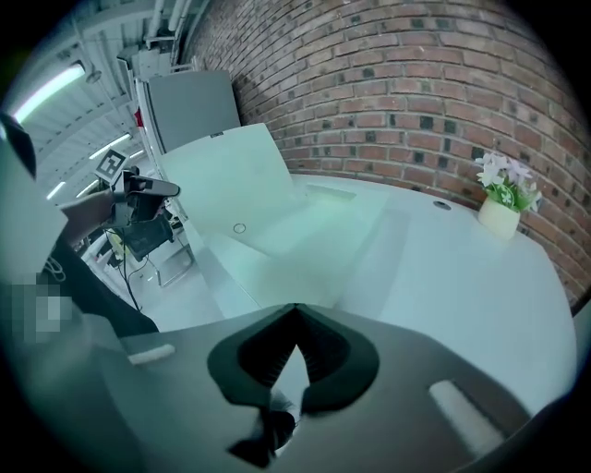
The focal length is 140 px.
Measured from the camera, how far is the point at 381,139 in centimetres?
39.0

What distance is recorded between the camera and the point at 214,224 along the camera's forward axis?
30.2 centimetres

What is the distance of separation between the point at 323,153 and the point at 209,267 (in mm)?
640

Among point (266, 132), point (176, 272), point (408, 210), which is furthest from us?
point (176, 272)

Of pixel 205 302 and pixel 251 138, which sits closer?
pixel 251 138

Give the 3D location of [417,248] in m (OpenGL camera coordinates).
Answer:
(0.235, -0.025, -0.209)

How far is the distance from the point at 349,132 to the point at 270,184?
0.404 metres

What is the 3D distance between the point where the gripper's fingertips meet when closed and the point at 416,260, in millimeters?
232

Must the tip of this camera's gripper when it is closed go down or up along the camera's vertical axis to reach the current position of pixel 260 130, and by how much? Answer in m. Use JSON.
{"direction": "up", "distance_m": 0.350}

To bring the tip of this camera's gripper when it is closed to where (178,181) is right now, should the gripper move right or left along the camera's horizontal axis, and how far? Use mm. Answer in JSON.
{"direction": "left", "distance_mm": 255}

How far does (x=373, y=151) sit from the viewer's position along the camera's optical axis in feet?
1.435

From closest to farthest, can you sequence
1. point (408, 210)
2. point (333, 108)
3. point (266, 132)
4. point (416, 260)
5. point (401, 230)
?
point (416, 260), point (401, 230), point (408, 210), point (266, 132), point (333, 108)

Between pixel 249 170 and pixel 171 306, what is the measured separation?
1735 millimetres

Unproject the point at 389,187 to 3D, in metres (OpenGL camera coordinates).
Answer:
(0.356, 0.177, -0.439)

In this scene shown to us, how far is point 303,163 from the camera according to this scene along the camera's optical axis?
0.700 m

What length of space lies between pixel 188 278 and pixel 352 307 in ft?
6.195

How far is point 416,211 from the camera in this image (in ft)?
0.975

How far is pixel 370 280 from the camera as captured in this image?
18.6 cm

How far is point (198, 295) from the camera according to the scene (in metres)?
1.223

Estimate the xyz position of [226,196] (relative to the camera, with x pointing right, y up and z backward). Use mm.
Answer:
(-160, 94, -311)

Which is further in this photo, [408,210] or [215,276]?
[408,210]

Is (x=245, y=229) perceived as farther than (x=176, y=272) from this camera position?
No

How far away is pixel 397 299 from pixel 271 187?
363mm

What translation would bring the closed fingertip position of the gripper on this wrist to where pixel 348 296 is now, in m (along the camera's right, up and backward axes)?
(0.084, -0.031, -0.068)

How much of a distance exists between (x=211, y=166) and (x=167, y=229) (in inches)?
57.38

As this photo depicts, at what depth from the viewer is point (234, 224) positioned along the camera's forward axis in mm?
324

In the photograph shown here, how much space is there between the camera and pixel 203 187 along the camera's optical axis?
28.3 cm
